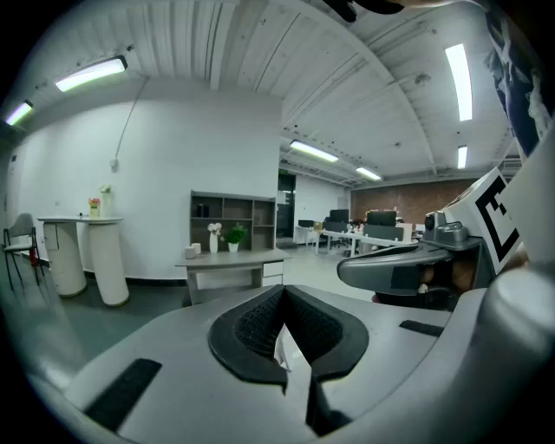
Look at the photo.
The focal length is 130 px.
The Euclidean distance from the desk at pixel <230, 258> to the spot at <300, 251> measures 326 centimeters.
The desk at pixel <230, 258> has a depth from the camera of 108 centimeters.
The distance from the camera to the spot at <364, 239> is 244 centimeters.
The spot at <323, 184> and the spot at <226, 188> are 483 centimeters apart.
Along the camera's viewing axis, the spot at <337, 193> is 567 centimeters out.
